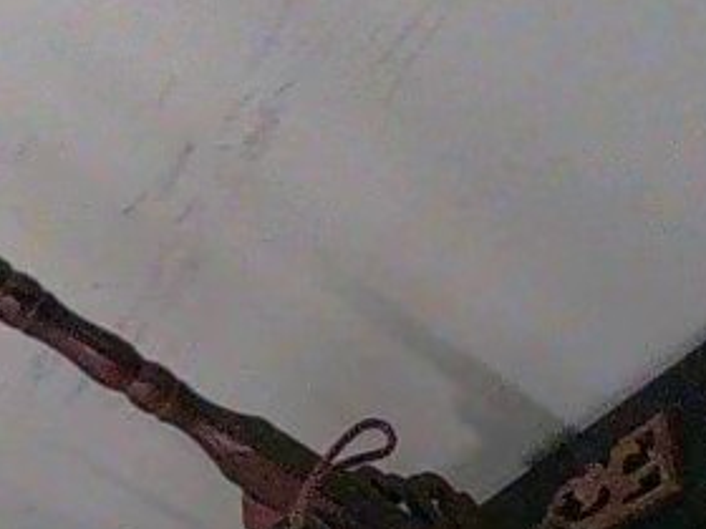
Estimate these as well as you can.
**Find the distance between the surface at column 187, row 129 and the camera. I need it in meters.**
About 0.336 meters

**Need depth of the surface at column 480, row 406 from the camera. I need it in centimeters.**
About 39.3 centimeters

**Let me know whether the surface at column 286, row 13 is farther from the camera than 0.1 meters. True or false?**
True

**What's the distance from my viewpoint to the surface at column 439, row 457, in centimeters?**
About 41.0 centimeters

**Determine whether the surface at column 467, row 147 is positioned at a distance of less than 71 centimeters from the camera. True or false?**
True

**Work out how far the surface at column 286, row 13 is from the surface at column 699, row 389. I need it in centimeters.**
About 18.4 centimeters

